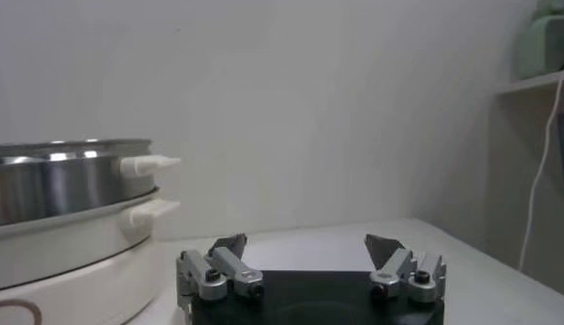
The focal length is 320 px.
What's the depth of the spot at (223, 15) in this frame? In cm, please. About 68.8 cm.
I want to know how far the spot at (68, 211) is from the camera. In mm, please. It's roughly 326 mm from the lens.
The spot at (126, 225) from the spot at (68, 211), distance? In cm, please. Somewhere around 6.5 cm.
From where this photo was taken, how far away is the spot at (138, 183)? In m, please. The depth is 0.408 m.
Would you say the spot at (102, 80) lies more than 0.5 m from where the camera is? yep
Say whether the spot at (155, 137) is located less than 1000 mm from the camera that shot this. yep
